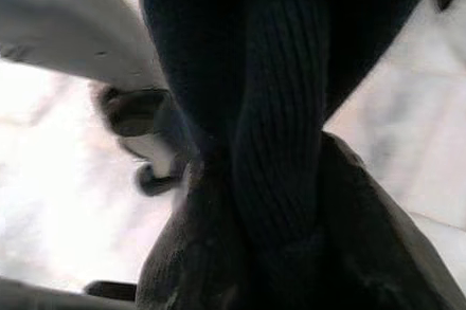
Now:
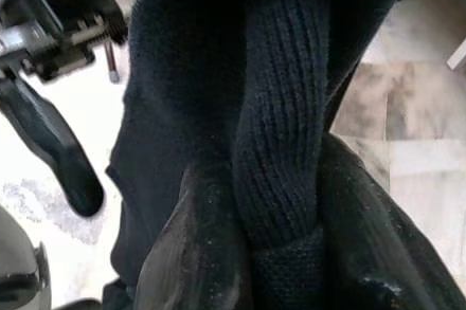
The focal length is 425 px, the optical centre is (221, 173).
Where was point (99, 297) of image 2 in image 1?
hidden
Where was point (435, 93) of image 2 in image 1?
out of view
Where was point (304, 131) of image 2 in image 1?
on the gripper
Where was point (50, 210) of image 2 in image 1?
hidden
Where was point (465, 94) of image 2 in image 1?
out of view
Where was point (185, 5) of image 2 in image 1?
on the gripper
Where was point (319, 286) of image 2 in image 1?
on the gripper
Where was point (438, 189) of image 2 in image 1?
out of view
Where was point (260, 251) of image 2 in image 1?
on the gripper
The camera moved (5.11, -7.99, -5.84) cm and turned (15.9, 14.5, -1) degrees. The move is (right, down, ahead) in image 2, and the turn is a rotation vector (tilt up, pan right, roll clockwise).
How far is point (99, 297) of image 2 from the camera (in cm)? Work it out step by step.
Match in image 1: hidden, so can't triangulate
Estimated depth ≈ 79.3 cm
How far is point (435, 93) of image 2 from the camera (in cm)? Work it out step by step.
Match in image 1: out of view, so can't triangulate
Estimated depth ≈ 115.2 cm
